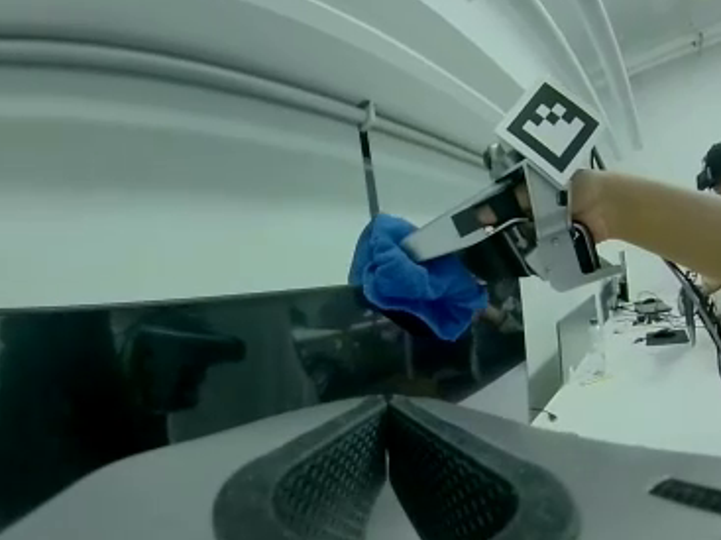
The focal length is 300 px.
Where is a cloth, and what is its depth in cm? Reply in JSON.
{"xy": [441, 293], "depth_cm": 25.7}
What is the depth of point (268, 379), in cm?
18.2
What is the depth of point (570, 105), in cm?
19.0
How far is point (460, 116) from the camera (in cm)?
102.8
